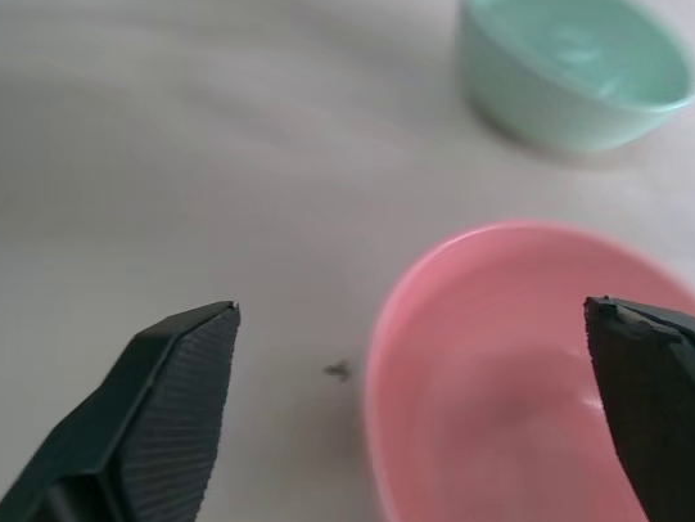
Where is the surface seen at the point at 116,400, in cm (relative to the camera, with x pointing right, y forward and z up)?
(-2.9, 6.5, -1.8)

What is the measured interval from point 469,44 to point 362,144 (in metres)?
0.079

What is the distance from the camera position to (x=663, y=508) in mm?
72

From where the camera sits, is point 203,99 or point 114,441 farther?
point 203,99

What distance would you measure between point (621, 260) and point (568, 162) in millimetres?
101

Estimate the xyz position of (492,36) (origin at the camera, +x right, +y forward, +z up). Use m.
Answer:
(0.068, 0.234, 0.105)

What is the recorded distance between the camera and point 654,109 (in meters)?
0.242

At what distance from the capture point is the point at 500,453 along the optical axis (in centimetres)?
14.7

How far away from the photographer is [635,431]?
0.258 ft

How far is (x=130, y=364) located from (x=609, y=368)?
7.9cm

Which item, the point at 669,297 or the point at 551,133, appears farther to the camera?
the point at 551,133

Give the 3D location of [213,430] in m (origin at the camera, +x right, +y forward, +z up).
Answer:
(-0.022, 0.086, -0.028)

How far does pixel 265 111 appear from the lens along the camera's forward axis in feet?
0.761

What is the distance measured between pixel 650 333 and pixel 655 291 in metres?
0.130

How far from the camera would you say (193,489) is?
0.076 m

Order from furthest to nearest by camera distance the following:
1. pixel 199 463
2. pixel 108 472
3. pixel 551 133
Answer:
pixel 551 133, pixel 199 463, pixel 108 472

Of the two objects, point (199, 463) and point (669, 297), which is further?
point (669, 297)

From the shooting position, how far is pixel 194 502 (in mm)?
77

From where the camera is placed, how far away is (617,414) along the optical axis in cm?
8.5

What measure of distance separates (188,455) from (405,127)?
206mm

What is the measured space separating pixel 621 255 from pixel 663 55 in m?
0.167

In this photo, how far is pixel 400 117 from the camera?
0.834 feet

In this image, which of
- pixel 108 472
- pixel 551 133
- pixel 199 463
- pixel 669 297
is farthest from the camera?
pixel 551 133
